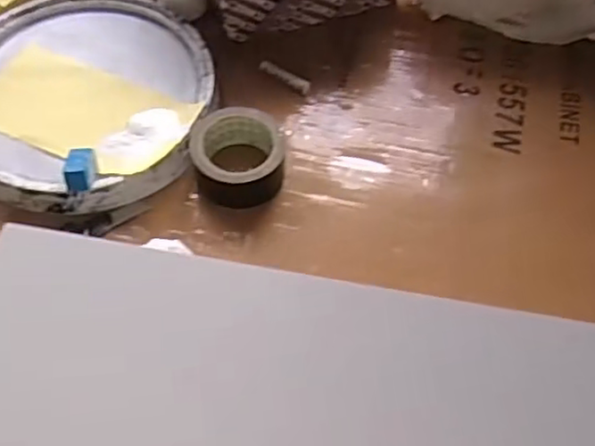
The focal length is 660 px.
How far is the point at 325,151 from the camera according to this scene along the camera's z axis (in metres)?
0.765

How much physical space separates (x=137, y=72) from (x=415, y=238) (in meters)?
0.381

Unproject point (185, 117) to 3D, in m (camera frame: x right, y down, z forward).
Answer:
(-0.127, -0.120, 0.750)

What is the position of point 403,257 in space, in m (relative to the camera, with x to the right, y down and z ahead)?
(0.114, 0.037, 0.710)

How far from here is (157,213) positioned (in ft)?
2.330

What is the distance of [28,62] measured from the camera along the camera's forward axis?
781 mm

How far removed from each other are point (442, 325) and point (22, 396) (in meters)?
0.207

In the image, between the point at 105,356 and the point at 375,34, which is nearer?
the point at 105,356

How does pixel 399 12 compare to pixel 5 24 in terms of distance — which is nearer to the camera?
pixel 5 24

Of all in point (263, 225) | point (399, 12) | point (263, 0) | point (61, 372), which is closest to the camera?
point (61, 372)

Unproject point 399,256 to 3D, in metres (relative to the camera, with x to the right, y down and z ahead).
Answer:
(0.109, 0.036, 0.709)

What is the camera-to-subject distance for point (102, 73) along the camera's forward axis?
2.575 ft

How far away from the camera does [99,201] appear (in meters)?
0.697

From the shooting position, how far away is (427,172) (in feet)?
2.454

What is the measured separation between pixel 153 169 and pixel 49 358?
1.360ft

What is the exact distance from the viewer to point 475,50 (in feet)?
2.806

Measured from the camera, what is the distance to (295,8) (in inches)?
32.30

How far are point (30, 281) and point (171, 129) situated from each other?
1.438 feet

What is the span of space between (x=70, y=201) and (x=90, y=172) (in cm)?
4.5

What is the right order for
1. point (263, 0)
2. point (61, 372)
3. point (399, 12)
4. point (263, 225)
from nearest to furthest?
1. point (61, 372)
2. point (263, 225)
3. point (263, 0)
4. point (399, 12)

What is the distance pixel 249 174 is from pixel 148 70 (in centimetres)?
21.0

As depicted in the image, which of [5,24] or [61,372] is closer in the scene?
[61,372]

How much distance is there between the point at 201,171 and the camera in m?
0.687
